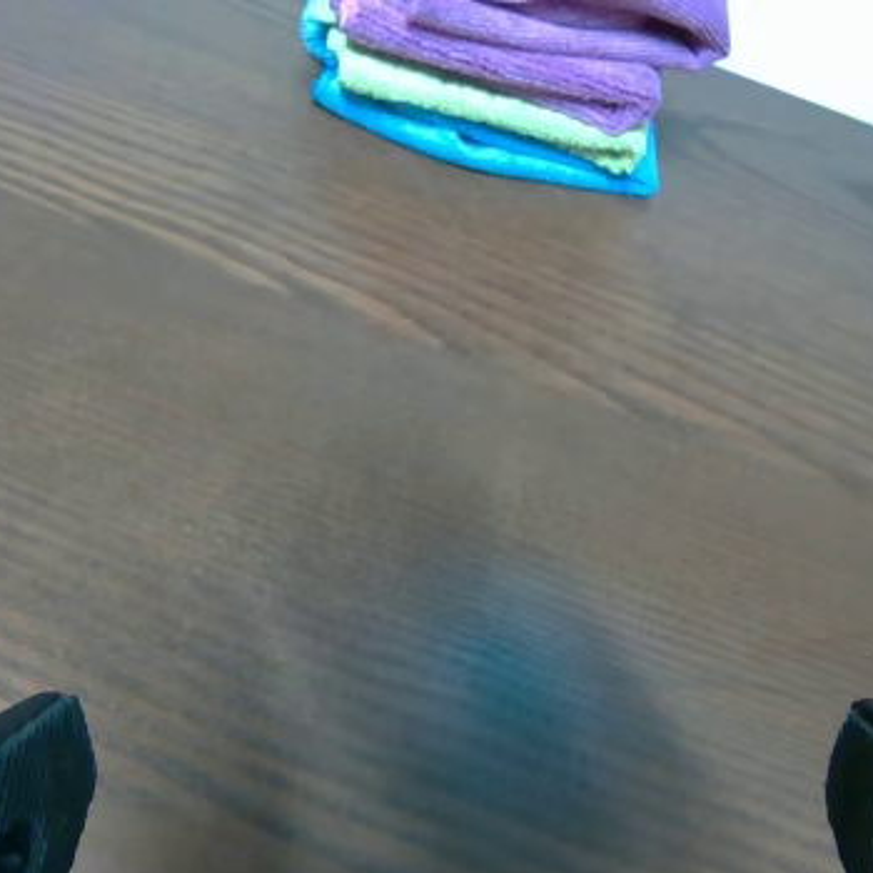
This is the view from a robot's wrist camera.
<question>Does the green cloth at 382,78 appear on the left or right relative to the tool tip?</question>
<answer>left</answer>
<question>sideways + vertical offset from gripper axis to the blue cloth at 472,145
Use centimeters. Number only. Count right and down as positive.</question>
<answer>(0.9, -3.3)</answer>
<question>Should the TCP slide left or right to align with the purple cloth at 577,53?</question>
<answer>right</answer>
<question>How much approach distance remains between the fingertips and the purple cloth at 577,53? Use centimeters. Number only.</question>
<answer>32.2</answer>
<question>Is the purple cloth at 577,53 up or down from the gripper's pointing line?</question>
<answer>up</answer>
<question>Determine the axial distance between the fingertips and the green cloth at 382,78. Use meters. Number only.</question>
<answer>0.322</answer>
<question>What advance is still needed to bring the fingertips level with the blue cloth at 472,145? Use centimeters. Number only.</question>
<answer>33.2</answer>
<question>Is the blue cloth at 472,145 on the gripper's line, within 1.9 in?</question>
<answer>Yes</answer>
